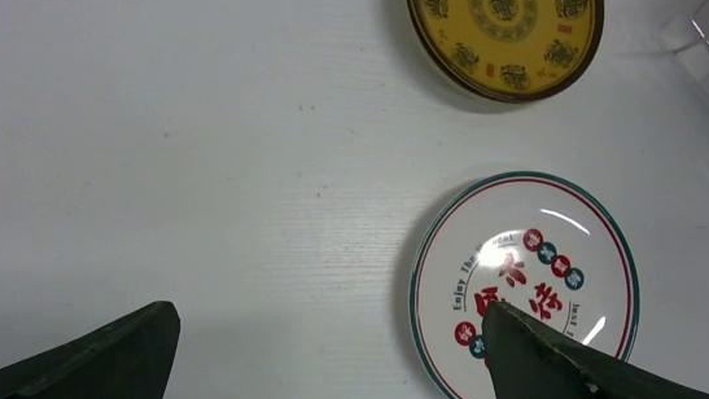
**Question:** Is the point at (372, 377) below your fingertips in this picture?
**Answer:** Yes.

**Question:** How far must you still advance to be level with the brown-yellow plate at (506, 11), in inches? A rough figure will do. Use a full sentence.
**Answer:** Ignoring sideways offset, the brown-yellow plate at (506, 11) is ahead of the fingertips along the gripper's pointing direction by 11 in.

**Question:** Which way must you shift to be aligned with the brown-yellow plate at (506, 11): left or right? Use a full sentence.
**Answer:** The brown-yellow plate at (506, 11) is positioned to the gripper's right.

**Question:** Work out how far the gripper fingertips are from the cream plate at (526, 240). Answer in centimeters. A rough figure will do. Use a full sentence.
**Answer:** The cream plate at (526, 240) is located 25 cm from the end effector's fingertips.

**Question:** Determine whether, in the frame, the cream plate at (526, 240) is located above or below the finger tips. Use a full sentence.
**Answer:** In the frame, the cream plate at (526, 240) is above the finger tips.

